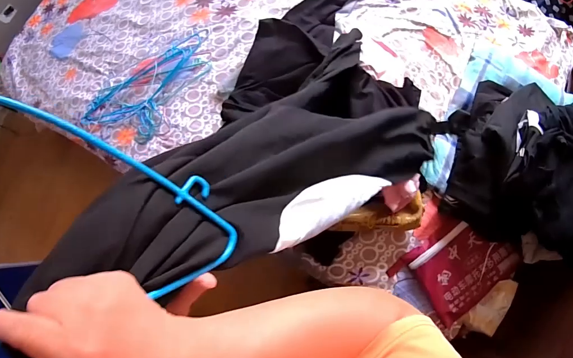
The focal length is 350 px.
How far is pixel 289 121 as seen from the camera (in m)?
0.460

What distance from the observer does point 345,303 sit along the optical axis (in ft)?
0.873

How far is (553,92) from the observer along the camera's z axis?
736 millimetres

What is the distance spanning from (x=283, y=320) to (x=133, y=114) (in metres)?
0.881

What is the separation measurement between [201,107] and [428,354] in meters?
0.861

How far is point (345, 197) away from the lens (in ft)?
1.623

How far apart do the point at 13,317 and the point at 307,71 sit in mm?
826

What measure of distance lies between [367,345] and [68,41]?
1.312 metres

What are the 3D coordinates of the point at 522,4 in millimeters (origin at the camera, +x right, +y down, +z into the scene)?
(804, -650, 884)

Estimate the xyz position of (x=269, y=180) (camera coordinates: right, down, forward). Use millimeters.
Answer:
(-19, 2, 385)

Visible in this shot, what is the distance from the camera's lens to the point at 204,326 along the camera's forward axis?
20.6 cm

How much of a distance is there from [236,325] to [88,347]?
0.106 metres

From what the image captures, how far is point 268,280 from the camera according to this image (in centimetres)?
144.6

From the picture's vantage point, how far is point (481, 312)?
731 millimetres

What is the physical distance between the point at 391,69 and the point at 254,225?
681 mm

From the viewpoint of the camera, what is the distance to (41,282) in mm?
173

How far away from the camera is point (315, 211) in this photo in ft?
1.397

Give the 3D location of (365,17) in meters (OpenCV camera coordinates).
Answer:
(0.231, -0.489, 0.933)
